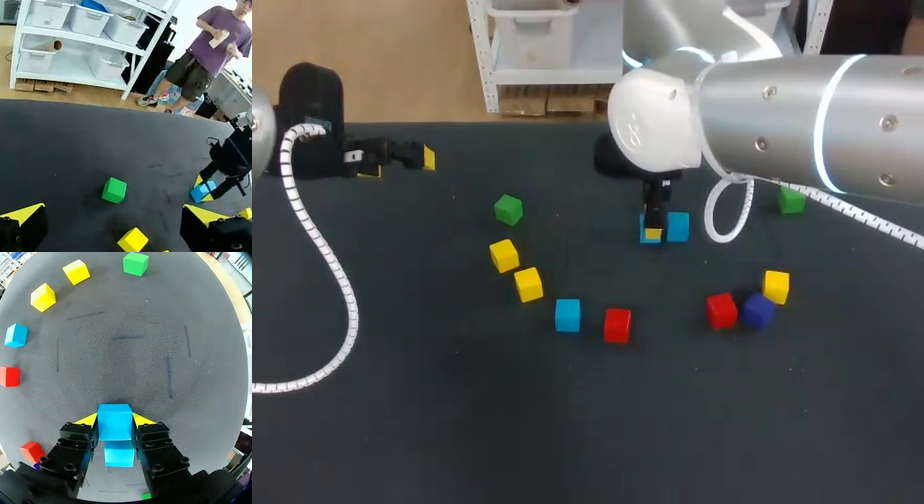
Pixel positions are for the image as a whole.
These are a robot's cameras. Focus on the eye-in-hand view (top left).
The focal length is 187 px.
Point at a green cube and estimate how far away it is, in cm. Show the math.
Pixel: (114, 189)
Edge pixels: (103, 187), (126, 194)
Size in the image = √((126 - 103)² + (194 - 187)²) = 24 px
True size ≈ 3.9 cm
Depth = focal length · true size / size in the image = 187 · 3.9 / 24 = 30.4 cm
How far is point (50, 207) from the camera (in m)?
0.259
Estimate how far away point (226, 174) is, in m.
0.295
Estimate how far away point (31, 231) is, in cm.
8.4
